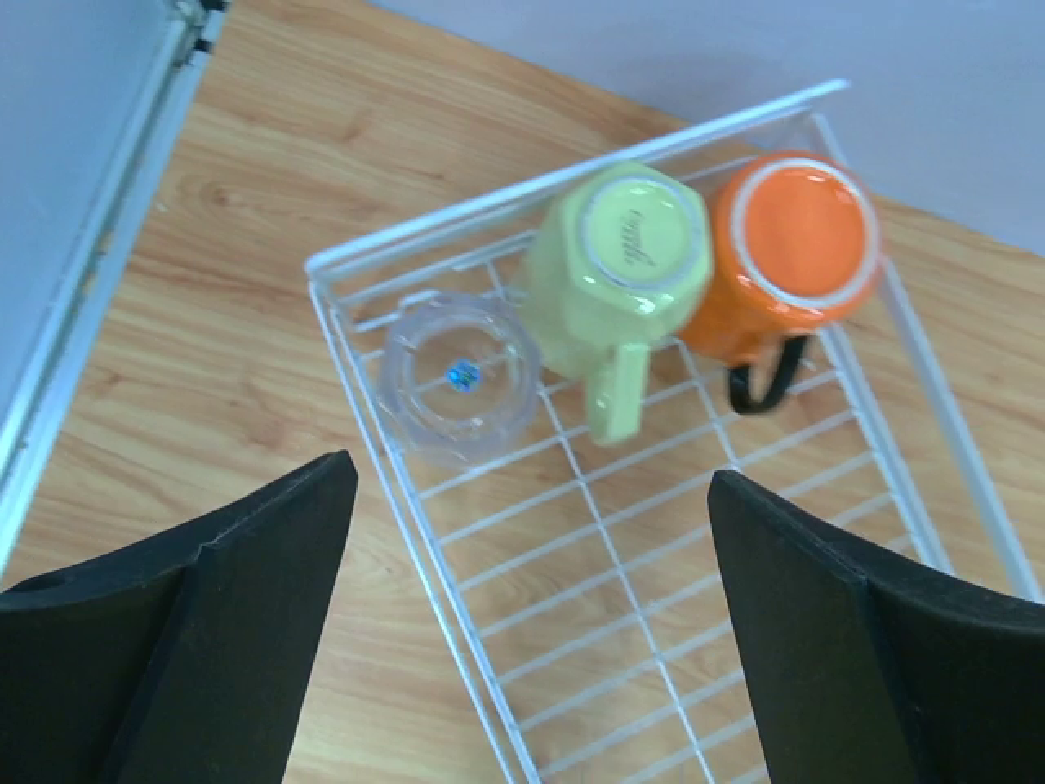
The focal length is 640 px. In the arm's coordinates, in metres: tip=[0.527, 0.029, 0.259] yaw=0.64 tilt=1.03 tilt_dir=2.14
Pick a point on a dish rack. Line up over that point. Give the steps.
Dish rack: pixel (564, 556)
Spot straight below the gripper: (484, 489)
Offset right in the image ≈ 0.049 m
Offset up in the image ≈ -0.039 m
Image right, in the arm's axes = (cos(yaw), sin(yaw)) = (cos(0.64), sin(0.64)) = (0.802, 0.597)
Image up, in the arm's axes = (-sin(yaw), cos(yaw)) = (-0.597, 0.802)
Move = offset right × image right + offset up × image up = 0.049 × (0.802, 0.597) + (-0.039) × (-0.597, 0.802) = (0.063, -0.002) m
Target = tip + move = (0.527, 0.029) + (0.063, -0.002) = (0.590, 0.027) m
Distance to move = √(0.063² + (-0.002)²) = 0.063 m
Lined up before moving (within 0.02 m)? 0.063 ≥ 0.02, so no
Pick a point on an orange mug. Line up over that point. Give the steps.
Orange mug: pixel (795, 232)
Spot straight below the gripper: (484, 489)
Offset right in the image ≈ 0.128 m
Offset up in the image ≈ 0.115 m
Image right, in the arm's axes = (cos(yaw), sin(yaw)) = (cos(0.64), sin(0.64)) = (0.802, 0.597)
Image up, in the arm's axes = (-sin(yaw), cos(yaw)) = (-0.597, 0.802)
Move = offset right × image right + offset up × image up = 0.128 × (0.802, 0.597) + 0.115 × (-0.597, 0.802) = (0.034, 0.169) m
Target = tip + move = (0.527, 0.029) + (0.034, 0.169) = (0.561, 0.198) m
Distance to move = √(0.034² + 0.169²) = 0.172 m
Lined up before moving (within 0.02 m)? 0.172 ≥ 0.02, so no
